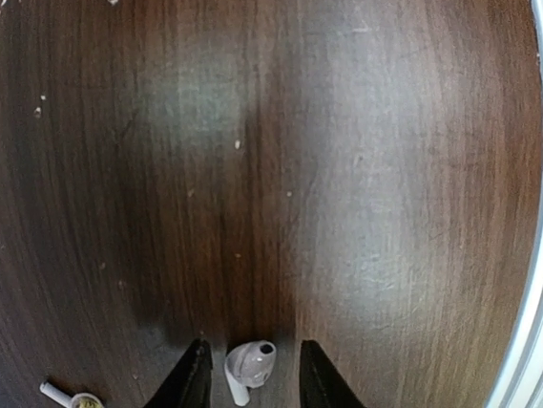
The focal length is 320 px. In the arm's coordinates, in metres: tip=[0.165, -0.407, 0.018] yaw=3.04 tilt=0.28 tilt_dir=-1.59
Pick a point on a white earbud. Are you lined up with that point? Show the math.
White earbud: pixel (250, 365)
Where the gripper would land: (255, 352)
Error right in the picture ≈ -0.002 m
Error up in the picture ≈ -0.004 m
Picture right, in the arm's axes = (cos(yaw), sin(yaw)) = (cos(3.04), sin(3.04)) = (-0.995, 0.101)
Picture up, in the arm's axes = (-sin(yaw), cos(yaw)) = (-0.101, -0.995)
Move = error right × picture right + error up × picture up = -0.002 × (-0.995, 0.101) + (-0.004) × (-0.101, -0.995) = (0.002, 0.004) m
Target = tip + move = (0.165, -0.407) + (0.002, 0.004) = (0.167, -0.403) m
Length of the move = √(0.002² + 0.004²) = 0.004 m
Lined up (within 0.02 m)? 0.004 < 0.02, so yes
